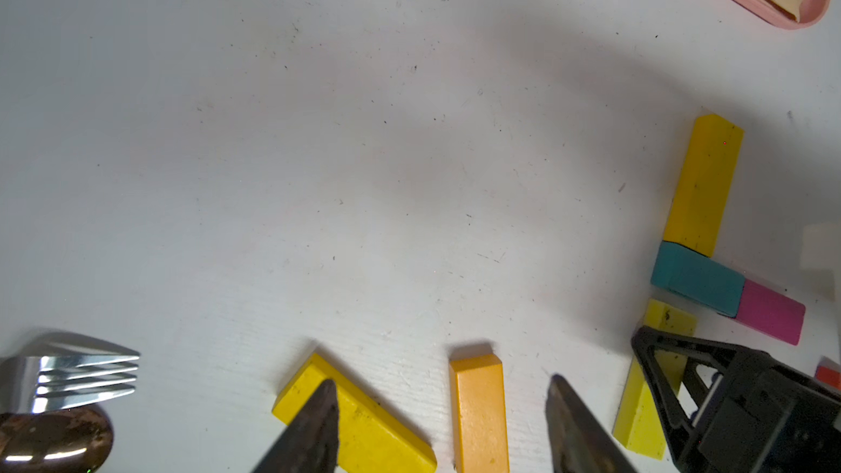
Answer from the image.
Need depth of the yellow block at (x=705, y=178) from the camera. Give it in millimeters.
248 mm
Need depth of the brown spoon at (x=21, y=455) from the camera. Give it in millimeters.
166 mm
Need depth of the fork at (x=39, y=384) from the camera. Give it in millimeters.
167 mm
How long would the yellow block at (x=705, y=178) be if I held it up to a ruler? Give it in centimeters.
8.9 cm
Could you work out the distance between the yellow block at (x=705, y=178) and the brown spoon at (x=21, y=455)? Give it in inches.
15.8 in
